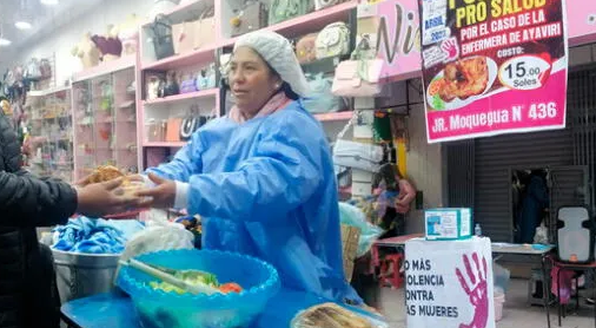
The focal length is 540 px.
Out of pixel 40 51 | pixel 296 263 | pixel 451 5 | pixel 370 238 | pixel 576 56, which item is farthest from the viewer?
pixel 40 51

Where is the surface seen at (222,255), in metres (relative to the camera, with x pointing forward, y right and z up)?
(1.48, -0.21, -0.25)

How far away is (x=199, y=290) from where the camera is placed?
1.16 meters

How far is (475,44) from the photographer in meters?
4.21

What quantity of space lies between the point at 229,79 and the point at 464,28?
3.01 m

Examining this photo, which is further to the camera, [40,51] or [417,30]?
[40,51]

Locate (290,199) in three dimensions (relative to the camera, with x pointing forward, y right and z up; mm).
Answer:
(1410, -20, -95)

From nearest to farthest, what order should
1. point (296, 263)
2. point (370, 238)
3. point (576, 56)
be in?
point (296, 263)
point (370, 238)
point (576, 56)

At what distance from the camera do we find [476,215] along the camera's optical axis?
670 cm

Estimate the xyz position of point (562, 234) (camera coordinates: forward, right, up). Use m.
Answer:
(4.84, 2.43, -0.64)

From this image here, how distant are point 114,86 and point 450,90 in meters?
5.06

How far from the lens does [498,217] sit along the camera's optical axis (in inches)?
258

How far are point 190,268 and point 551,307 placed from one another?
15.3 feet

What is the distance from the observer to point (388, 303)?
5.31 m

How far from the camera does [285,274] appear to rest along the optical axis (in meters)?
1.59

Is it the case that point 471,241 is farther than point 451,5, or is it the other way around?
point 451,5

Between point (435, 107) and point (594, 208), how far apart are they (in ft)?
8.49

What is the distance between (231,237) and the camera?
163 centimetres

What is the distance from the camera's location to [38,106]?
32.8 ft

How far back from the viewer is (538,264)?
17.2 feet

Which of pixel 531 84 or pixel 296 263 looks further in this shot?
pixel 531 84

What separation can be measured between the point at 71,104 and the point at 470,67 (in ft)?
22.1

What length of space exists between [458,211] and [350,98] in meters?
1.72
